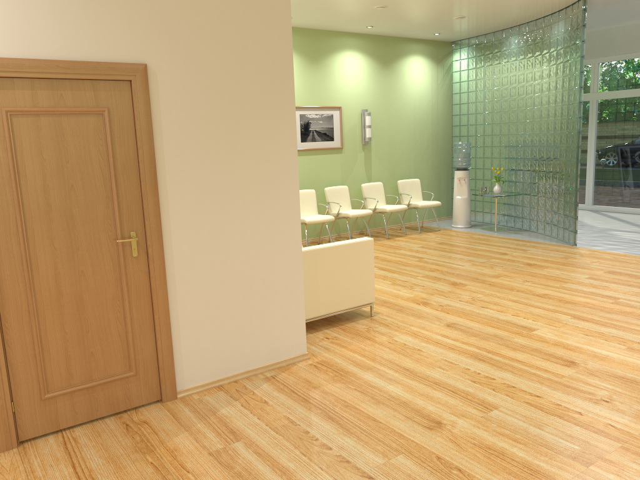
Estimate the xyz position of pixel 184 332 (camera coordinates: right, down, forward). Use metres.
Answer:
(-0.89, 0.60, 3.63)

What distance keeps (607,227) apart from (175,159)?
26.8ft

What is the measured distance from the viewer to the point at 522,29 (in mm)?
8961

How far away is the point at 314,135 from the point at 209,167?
18.0 feet

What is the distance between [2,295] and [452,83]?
9.23 metres

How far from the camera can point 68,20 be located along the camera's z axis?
302cm

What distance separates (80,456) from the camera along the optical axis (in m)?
3.01

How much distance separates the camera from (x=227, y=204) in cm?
370

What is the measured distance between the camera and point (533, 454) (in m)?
2.86

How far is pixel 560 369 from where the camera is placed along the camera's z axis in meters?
3.85

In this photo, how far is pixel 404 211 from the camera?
9.73m

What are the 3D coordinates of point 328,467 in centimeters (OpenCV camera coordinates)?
(4, 115, 282)

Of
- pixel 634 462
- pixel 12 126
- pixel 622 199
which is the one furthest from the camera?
pixel 622 199

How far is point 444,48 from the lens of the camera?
33.8 feet

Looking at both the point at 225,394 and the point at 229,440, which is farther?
the point at 225,394

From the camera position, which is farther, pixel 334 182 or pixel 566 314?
pixel 334 182

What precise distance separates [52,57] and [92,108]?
0.32 metres

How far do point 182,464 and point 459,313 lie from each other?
3.06 m

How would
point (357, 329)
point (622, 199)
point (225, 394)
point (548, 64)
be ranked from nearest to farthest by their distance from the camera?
point (225, 394)
point (357, 329)
point (548, 64)
point (622, 199)

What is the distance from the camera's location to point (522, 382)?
12.1ft

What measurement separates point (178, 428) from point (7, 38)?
2.32m

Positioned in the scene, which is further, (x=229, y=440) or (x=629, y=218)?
(x=629, y=218)

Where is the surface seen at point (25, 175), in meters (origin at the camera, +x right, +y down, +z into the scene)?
(-1.59, -0.35, 3.00)
